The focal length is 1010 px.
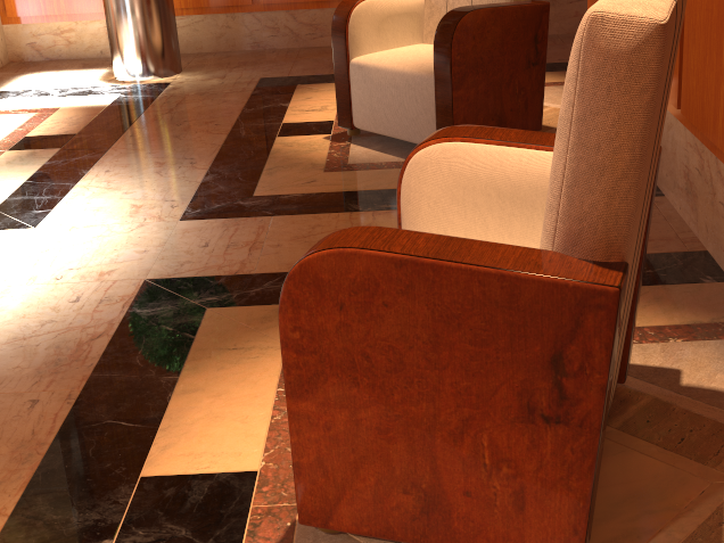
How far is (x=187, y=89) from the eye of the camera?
5.49 meters

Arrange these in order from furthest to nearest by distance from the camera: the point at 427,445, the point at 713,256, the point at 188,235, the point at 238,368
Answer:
the point at 188,235 > the point at 713,256 > the point at 238,368 > the point at 427,445

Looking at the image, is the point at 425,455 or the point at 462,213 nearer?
the point at 425,455

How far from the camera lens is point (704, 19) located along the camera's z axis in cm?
275

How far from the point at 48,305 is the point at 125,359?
1.54 feet

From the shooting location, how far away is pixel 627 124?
4.77 feet

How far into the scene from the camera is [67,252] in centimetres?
334

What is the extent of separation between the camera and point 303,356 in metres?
1.72

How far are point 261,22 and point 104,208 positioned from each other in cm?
301

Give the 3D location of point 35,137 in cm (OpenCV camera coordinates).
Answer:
(-151, -63, 473)

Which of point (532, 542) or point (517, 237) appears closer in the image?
point (532, 542)

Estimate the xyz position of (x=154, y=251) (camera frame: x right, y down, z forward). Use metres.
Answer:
(-0.67, -0.07, 3.29)

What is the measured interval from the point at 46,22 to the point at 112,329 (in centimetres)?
424

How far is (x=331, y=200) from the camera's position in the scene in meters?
3.63

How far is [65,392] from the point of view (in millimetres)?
2477

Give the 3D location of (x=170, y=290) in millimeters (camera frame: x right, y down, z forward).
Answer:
(-561, 55, 2994)

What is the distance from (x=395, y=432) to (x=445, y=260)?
0.33 m

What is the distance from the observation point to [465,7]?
3789mm

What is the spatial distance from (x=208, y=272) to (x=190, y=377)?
650 mm

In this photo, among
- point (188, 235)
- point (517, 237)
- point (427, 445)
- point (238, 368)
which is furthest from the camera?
point (188, 235)

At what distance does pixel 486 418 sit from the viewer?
1.64 metres

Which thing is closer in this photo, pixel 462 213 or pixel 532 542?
pixel 532 542

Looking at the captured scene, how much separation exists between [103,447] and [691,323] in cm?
147
